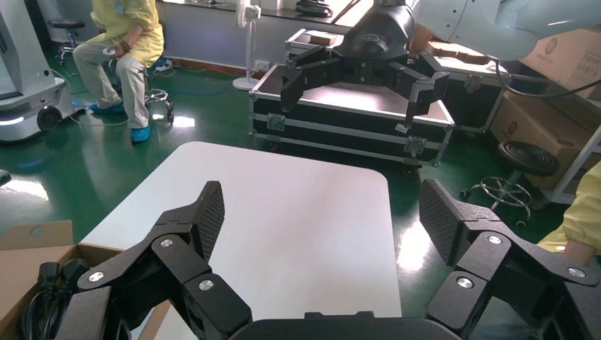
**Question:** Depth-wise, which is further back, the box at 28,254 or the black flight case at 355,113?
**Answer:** Seen from the camera, of the box at 28,254 and the black flight case at 355,113 the further one is the black flight case.

